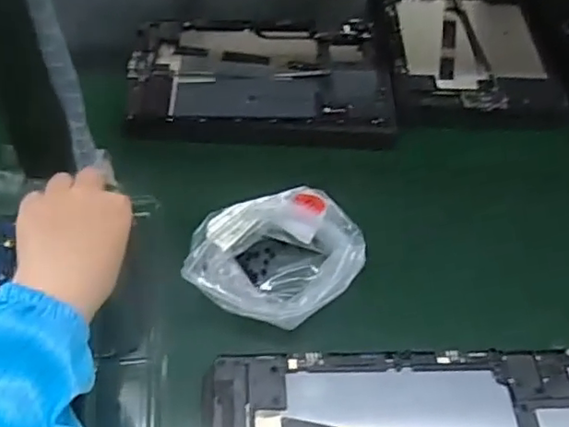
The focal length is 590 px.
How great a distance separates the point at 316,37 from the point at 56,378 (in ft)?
1.394

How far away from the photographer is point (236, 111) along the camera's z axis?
52.8 cm

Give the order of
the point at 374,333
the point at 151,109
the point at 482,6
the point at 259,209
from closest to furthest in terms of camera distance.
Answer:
the point at 259,209 → the point at 151,109 → the point at 374,333 → the point at 482,6

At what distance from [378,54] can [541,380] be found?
1.097 ft

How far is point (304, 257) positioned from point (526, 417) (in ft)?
0.593

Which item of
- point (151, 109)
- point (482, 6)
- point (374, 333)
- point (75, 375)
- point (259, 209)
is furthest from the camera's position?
point (482, 6)

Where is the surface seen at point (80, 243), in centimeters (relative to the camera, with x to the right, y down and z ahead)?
(-12.4, 1.8, 35.5)

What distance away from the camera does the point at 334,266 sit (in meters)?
0.421

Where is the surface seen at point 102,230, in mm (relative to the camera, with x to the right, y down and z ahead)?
(-116, 11, 372)

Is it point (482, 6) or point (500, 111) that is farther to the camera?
point (482, 6)

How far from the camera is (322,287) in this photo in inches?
16.15

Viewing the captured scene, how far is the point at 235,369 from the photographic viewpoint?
1.225ft

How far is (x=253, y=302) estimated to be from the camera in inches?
15.57

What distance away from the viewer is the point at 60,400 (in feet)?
0.974

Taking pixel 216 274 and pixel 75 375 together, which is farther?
pixel 216 274

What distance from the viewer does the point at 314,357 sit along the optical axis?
1.249 ft

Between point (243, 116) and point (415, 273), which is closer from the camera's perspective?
point (243, 116)

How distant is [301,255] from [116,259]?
5.69 inches

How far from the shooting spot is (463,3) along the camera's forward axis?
0.644 metres

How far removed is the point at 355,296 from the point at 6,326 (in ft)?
1.094

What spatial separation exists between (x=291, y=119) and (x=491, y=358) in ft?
0.840

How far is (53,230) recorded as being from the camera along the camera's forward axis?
0.360 meters

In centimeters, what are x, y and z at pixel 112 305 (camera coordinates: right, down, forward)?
(-12.6, 6.7, 42.7)
